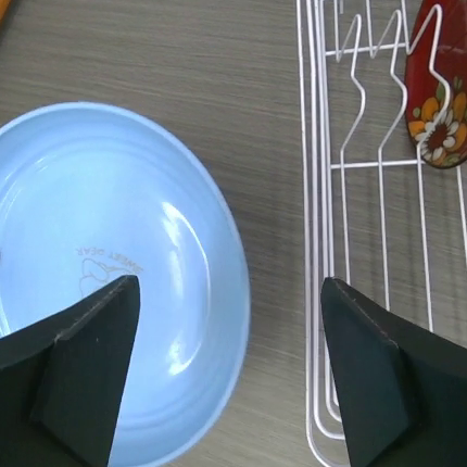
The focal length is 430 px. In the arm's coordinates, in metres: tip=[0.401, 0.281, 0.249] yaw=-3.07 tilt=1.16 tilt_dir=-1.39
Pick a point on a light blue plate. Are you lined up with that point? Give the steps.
Light blue plate: pixel (86, 196)
Going straight down, the gripper lands at: (295, 327)
Error right in the image ≈ -0.100 m
Error up in the image ≈ 0.064 m
Image right, in the arm's axes = (cos(yaw), sin(yaw)) = (cos(-3.07), sin(-3.07)) = (-0.997, -0.072)
Image up, in the arm's axes = (-sin(yaw), cos(yaw)) = (0.072, -0.997)
Move = error right · image right + error up · image up = -0.100 · (-0.997, -0.072) + 0.064 · (0.072, -0.997) = (0.104, -0.057) m
New position = tip + move = (0.401, 0.281) + (0.104, -0.057) = (0.505, 0.224) m
Length of the move = √(0.104² + (-0.057)²) = 0.119 m
Lined up (within 0.02 m)? 0.119 ≥ 0.02, so no
